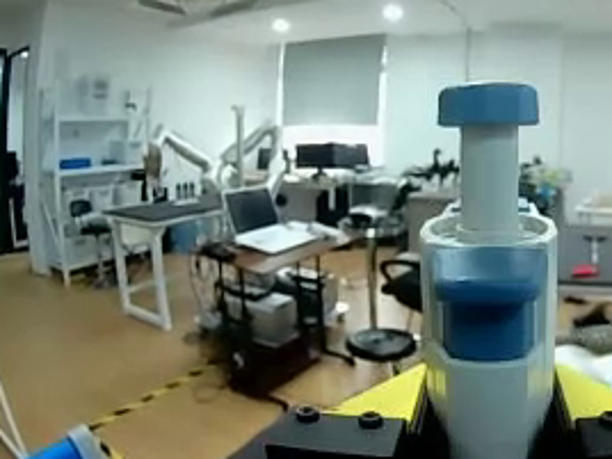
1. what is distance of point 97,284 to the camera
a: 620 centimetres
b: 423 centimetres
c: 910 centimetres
b
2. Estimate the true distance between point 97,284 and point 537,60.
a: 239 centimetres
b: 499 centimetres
b
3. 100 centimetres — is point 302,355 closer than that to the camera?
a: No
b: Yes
a
